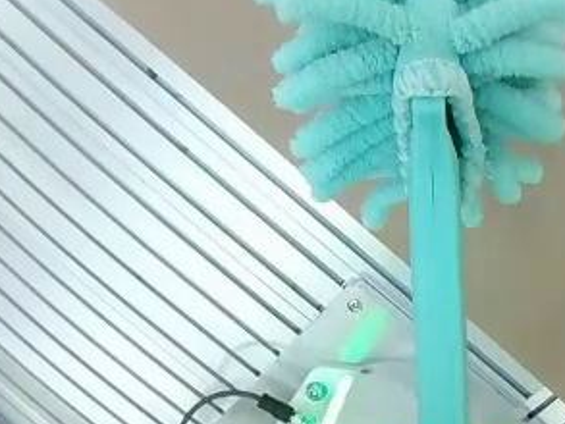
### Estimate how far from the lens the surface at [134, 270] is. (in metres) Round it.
0.59

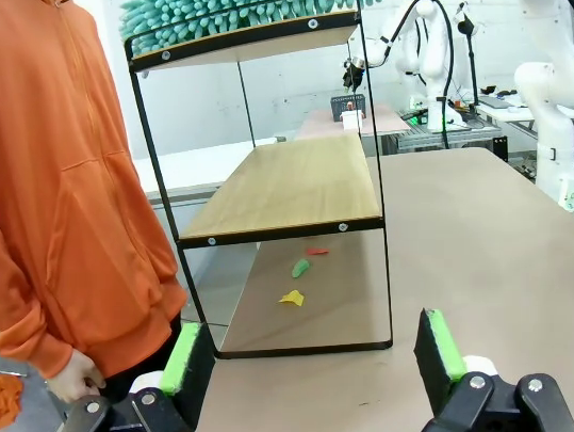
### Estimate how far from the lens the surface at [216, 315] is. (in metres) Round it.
0.53

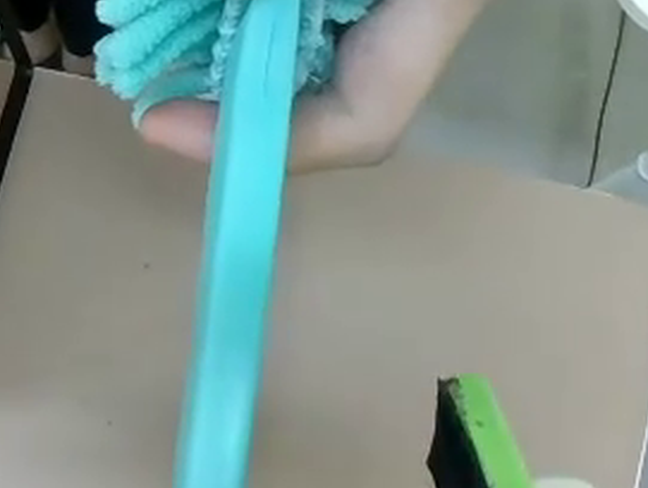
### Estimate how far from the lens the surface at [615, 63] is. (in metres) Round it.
1.55

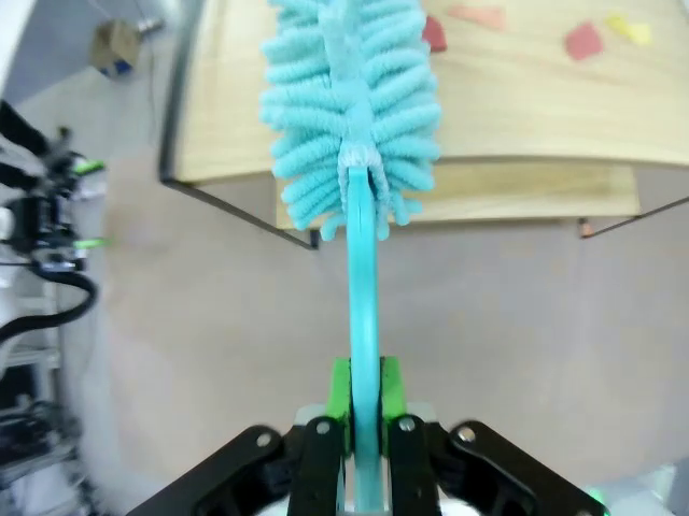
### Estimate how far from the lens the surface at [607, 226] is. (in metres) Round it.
0.49

